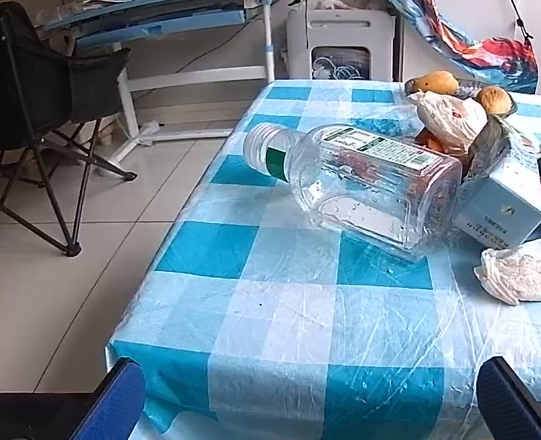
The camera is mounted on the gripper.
The image puts the surface at <485, 65> at a depth of 45.3 inches.
The distance from the surface at <223, 262> to the surface at <223, 57> is 57.0 inches.
The distance of the surface at <359, 357> from the surface at <277, 264> is about 3.3 inches.
The image puts the surface at <277, 264> at a depth of 9.6 inches.
Of the surface at <148, 221> and the surface at <359, 357>, the one farther from the camera is the surface at <148, 221>.
The additional distance from the camera to the surface at <223, 57>, beyond the surface at <324, 44>, is 10.0 inches.
